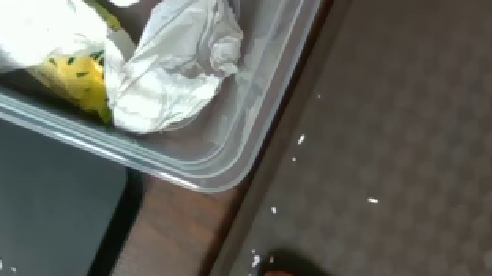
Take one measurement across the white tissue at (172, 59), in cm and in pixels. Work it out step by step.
Physical size ≈ 9.0 cm
Edge pixels: (113, 121), (227, 2)
Apparent size = √((227 − 113)² + (121 − 2)²) = 165 px
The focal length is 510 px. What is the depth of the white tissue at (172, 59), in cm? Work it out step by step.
Distance = focal length × physical size ÷ apparent size = 510 × 9.0 ÷ 165 = 27.8 cm
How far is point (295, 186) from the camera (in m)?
0.318
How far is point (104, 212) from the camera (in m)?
0.300
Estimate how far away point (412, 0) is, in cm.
32.4
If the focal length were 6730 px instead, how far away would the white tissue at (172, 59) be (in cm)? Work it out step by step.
Distance = focal length × physical size ÷ apparent size = 6730 × 9.0 ÷ 165 = 367.1 cm
